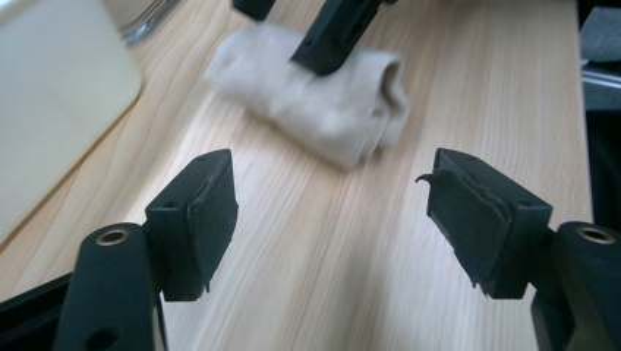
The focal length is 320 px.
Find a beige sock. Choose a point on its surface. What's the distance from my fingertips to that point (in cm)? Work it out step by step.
Where the fingertips would meet: at (339, 181), depth: about 11.2 cm
Beige sock: at (341, 111), depth: about 14.8 cm
Ahead = object depth - fingertip depth = 14.8 - 11.2 = 3.6 cm
Right of the fingertips: about 0.5 cm
Down from the fingertips: about -3.2 cm
Straight-line distance = sqrt(ahead^2 + right^2 + down^2) = sqrt(3.6^2 + 0.5^2 + (-3.2)^2) = 4.8 cm
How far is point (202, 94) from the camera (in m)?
0.19
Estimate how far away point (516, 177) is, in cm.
15.7
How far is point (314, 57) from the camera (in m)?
0.15
